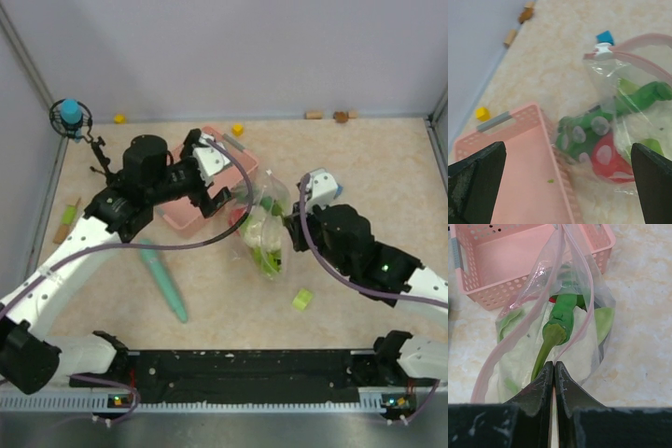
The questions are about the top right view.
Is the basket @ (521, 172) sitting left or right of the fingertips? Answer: left
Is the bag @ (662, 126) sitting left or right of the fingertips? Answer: right
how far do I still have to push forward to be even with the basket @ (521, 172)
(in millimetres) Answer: around 141 mm
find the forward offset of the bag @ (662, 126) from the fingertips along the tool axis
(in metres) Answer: around 0.069 m
